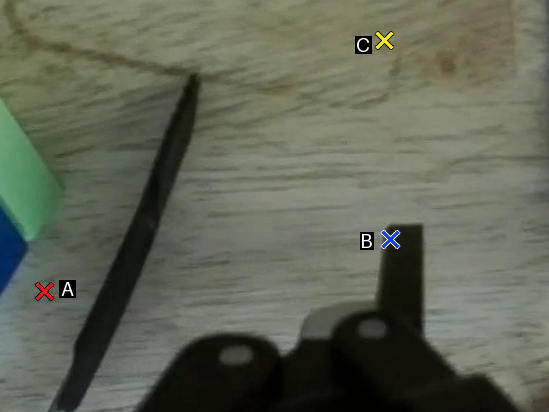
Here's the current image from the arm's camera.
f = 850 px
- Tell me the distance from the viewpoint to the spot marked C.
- The spot marked C sits about 159 millimeters away.
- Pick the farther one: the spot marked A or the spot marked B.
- The more distant is the spot marked A.
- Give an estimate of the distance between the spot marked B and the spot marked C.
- 38 millimeters or so.
